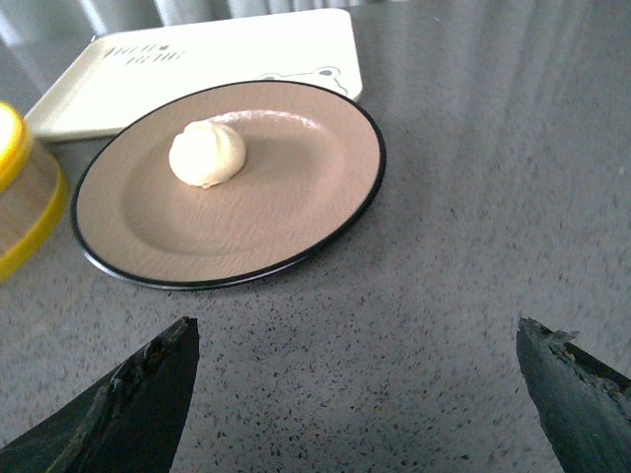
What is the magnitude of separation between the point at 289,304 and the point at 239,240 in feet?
0.176

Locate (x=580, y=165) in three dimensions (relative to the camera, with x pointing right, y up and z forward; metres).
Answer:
(0.213, 0.062, 0.313)

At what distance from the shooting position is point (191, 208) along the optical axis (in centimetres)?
29.1

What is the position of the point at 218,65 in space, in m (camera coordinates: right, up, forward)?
(-0.125, 0.225, 0.500)

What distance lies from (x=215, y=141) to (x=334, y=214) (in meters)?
0.111

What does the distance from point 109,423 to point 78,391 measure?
20.4 cm

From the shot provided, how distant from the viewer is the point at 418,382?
0.701 feet

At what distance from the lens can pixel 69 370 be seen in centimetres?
24.0

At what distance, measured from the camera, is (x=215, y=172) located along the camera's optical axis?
0.293 meters

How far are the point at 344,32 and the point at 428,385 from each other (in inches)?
18.30

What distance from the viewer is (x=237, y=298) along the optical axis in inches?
10.36

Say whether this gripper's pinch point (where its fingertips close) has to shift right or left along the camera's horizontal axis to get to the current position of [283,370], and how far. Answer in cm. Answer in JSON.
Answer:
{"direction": "left", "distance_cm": 2.7}

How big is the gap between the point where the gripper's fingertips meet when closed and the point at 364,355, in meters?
0.135

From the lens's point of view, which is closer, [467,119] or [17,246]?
[17,246]

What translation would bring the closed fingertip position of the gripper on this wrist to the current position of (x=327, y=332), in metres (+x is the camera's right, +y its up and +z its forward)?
(-0.001, -0.033, 0.138)

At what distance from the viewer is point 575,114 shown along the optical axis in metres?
0.358

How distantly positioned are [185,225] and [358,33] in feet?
1.296

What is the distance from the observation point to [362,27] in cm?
53.7

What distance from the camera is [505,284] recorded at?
0.248 m

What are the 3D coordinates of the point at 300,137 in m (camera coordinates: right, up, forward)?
(-0.013, 0.086, 0.327)

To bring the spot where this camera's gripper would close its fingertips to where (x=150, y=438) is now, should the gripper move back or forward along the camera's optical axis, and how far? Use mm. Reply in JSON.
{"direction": "back", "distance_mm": 22}

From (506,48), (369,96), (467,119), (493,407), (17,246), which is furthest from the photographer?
(506,48)

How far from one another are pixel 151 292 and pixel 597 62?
0.492 m

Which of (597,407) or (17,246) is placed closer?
(597,407)

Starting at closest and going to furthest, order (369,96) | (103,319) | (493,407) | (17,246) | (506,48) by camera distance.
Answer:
(493,407)
(103,319)
(17,246)
(369,96)
(506,48)

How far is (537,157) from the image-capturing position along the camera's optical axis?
0.325 m

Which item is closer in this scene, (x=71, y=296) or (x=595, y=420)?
(x=595, y=420)
